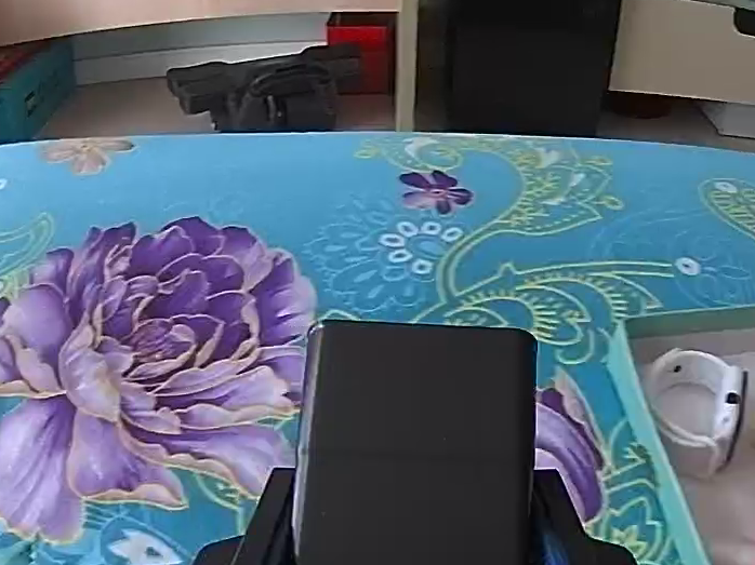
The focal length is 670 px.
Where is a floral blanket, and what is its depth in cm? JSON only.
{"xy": [25, 380], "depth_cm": 28.3}
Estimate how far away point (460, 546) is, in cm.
9.5
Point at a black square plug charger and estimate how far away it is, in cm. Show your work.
Pixel: (415, 429)
Edge pixels: (294, 511), (529, 522)
Span in pixels = sqrt((529 - 294)**2 + (522 - 511)**2) = 235 px
True span ~ 3.6 cm
Distance = focal length * true span / span in pixels = 670 * 3.6 / 235 = 10.3 cm
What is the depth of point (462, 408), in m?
0.107
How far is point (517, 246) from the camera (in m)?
0.365
